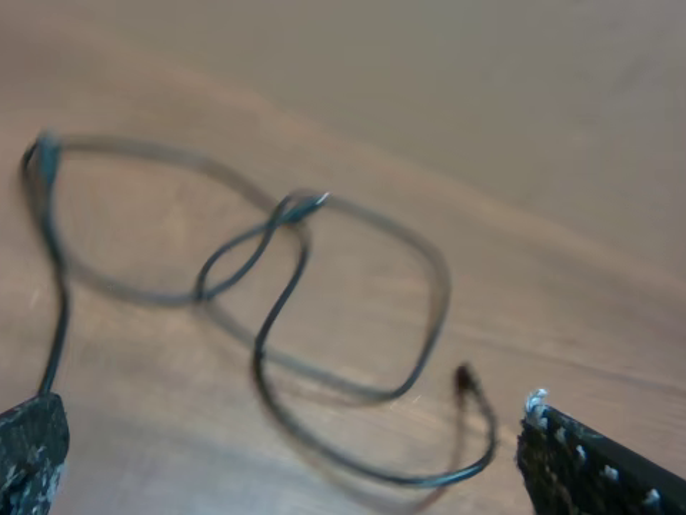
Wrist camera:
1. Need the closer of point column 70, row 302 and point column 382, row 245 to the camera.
point column 70, row 302
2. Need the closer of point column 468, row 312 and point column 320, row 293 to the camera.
point column 320, row 293
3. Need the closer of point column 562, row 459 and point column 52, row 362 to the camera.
point column 562, row 459
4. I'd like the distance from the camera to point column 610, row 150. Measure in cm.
approx. 60.3 cm
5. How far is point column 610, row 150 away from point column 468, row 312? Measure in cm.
approx. 35.2 cm
